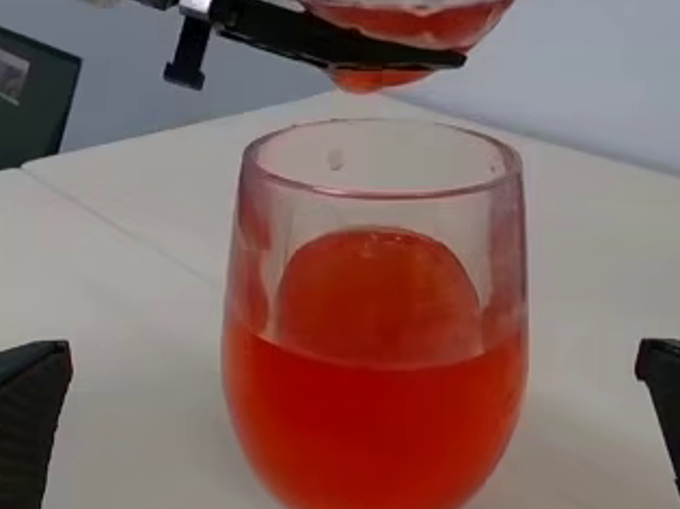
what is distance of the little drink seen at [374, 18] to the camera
Around 9.0 inches.
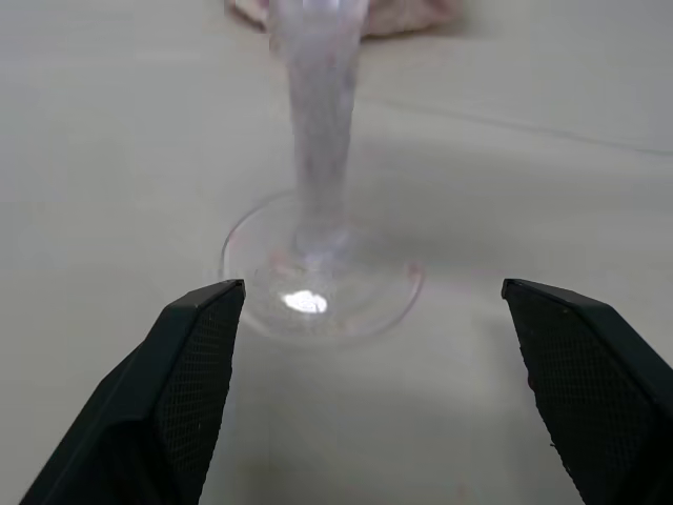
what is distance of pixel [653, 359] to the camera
Around 2.5 inches.
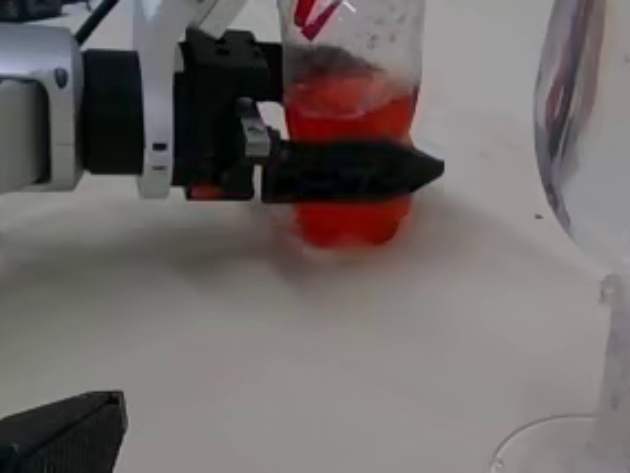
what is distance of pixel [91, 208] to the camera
Around 16.2 inches.
